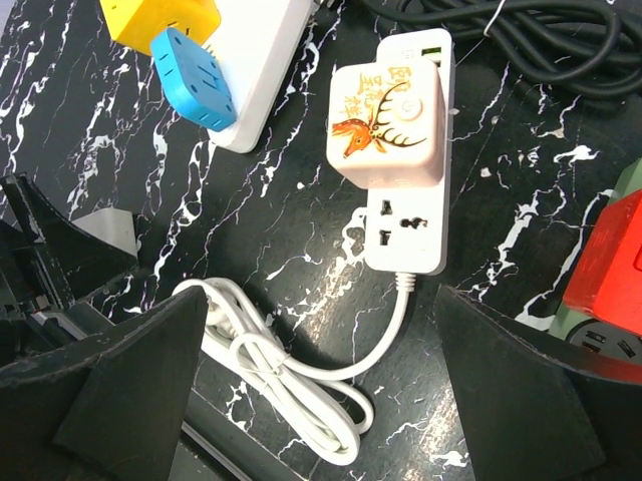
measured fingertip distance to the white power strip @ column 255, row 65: 213mm
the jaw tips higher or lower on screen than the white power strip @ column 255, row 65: lower
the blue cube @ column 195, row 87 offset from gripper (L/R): left by 83mm
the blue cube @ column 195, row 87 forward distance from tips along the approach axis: 163mm
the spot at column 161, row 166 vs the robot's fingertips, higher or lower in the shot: higher
